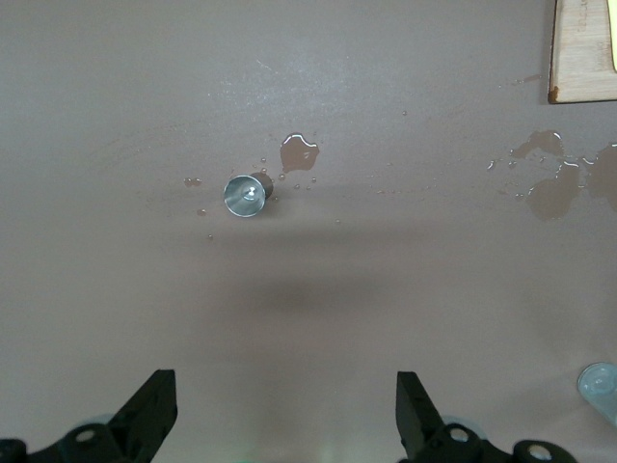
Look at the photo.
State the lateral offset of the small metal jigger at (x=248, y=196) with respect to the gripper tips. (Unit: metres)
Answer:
My estimate is 0.079 m to the left.
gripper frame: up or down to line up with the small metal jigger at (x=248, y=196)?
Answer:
Shift up.
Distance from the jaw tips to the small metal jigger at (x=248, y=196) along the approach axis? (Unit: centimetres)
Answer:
36.8 cm or so.
